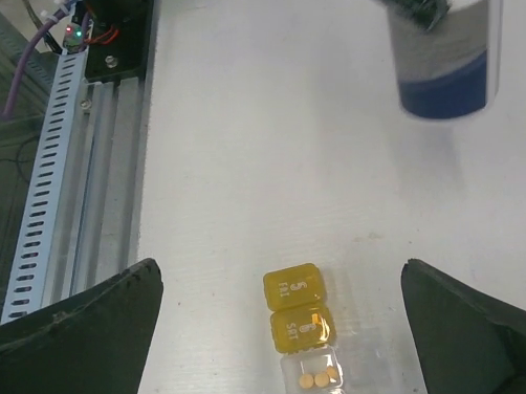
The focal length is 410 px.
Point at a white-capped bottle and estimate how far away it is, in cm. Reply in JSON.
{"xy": [446, 64], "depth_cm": 18.4}
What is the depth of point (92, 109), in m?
0.436
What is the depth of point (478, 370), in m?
0.092
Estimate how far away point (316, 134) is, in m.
0.369
